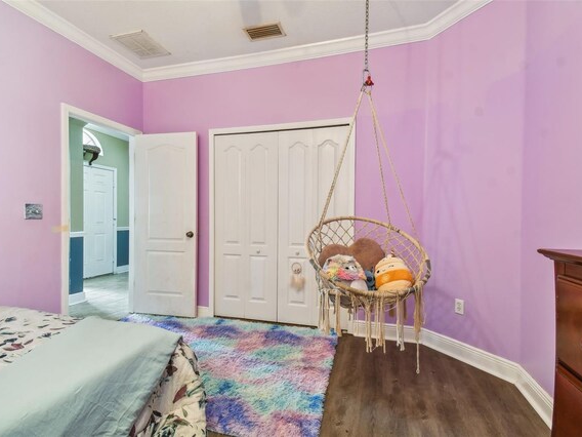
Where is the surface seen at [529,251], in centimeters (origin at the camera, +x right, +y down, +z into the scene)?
(149, 21, 172)

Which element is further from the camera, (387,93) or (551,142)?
(387,93)

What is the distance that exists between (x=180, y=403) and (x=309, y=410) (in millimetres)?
750

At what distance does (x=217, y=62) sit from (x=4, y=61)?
1672mm

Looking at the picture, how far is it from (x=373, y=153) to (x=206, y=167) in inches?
69.5

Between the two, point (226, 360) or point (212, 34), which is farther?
point (212, 34)

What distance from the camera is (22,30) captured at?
2.14 metres

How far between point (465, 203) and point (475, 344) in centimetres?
105

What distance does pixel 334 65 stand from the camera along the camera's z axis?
2679mm

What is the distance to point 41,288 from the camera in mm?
2290

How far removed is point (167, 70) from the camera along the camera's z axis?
316 cm

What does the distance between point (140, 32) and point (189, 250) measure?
209 cm

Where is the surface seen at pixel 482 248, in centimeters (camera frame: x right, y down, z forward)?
(140, 22, 202)

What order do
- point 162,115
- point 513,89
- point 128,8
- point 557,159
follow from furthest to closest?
1. point 162,115
2. point 128,8
3. point 513,89
4. point 557,159

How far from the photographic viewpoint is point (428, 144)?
2396 mm

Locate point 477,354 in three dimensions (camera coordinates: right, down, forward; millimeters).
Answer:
(1370, 991, 2021)

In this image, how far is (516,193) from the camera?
182 centimetres

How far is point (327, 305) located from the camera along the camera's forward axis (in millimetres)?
1652

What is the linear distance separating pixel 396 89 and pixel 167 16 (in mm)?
2032

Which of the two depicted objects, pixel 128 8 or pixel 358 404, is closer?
pixel 358 404

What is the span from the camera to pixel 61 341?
3.54 feet

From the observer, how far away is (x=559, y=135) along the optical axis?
1462 millimetres

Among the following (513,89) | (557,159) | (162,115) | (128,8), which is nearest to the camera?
(557,159)
